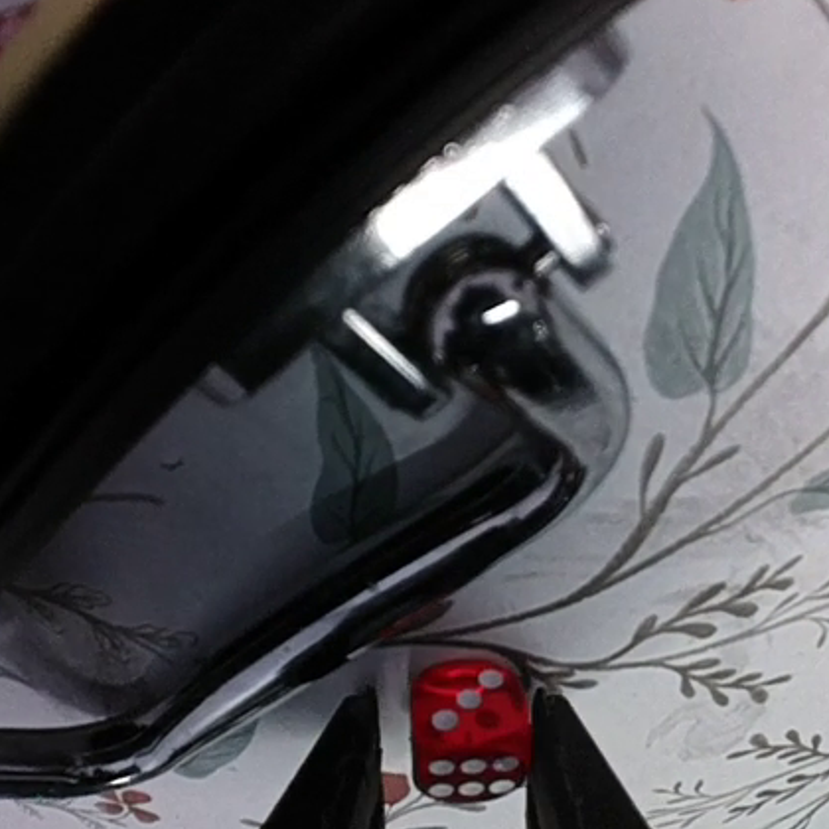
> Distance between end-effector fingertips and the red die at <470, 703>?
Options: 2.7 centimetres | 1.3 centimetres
1.3 centimetres
